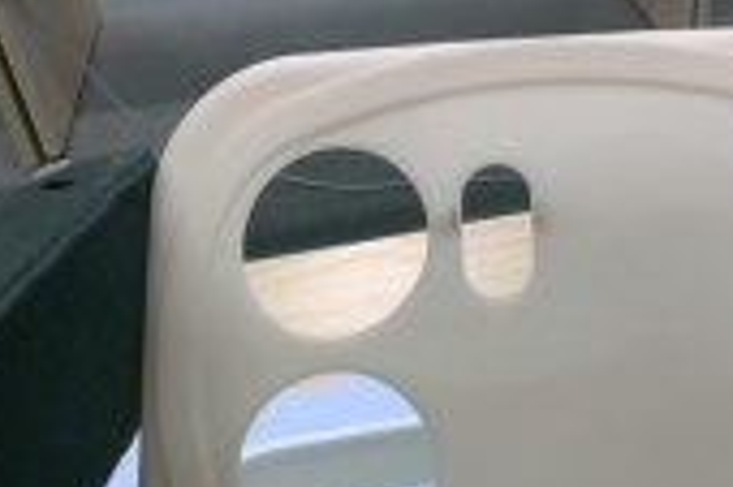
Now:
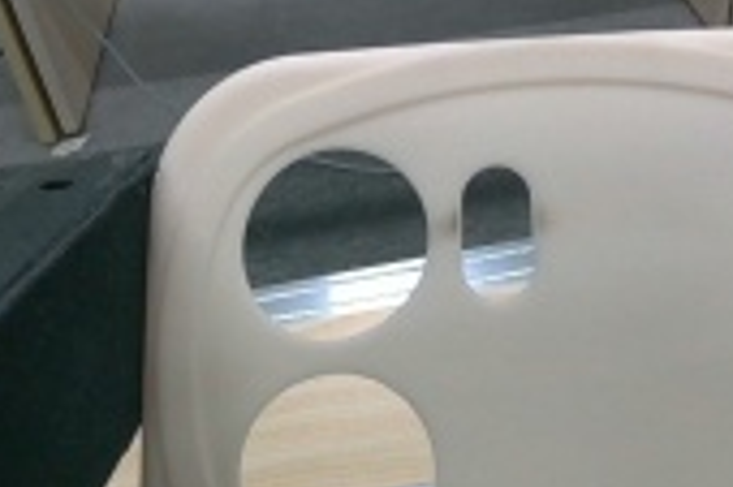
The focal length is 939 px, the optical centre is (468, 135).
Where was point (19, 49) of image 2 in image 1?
[3, 75]
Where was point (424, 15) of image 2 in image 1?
[398, 41]
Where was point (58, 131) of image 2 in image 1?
[40, 156]
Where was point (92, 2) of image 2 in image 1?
[75, 32]
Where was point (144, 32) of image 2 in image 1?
[125, 61]
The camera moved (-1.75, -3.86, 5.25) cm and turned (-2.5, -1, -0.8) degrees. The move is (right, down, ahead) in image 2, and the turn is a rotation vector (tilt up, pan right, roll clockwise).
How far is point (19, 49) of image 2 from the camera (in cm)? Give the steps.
Match in image 1: (3, 75)
Lens distortion: small
Corrected for the turn = (3, 75) rotated by (2.5, 1, 0.8) degrees = (23, 28)
Shift in y = 28 - 49 = -21 px
Pixels from centre = 28 - 135 = -107 px
Depth = (focal length * move down - pixels from centre * move ahead) / shift = (939 * (-3.86) - (-107) * 5.25) / (-21) = (-3624.54 - (-561.75)) / (-21) = -3062.79 / (-21) = 145.8 cm
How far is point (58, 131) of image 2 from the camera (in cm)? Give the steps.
Match in image 1: (40, 156)
Lens distortion: small
Corrected for the turn = (40, 156) rotated by (2.5, 1, 0.8) degrees = (60, 109)
Shift in y = 109 - 131 = -22 px
Pixels from centre = 109 - 135 = -26 px
Depth = (focal length * move down - pixels from centre * move ahead) / shift = (939 * (-3.86) - (-26) * 5.25) / (-22) = (-3624.54 - (-136.5)) / (-22) = -3488.04 / (-22) = 158.5 cm
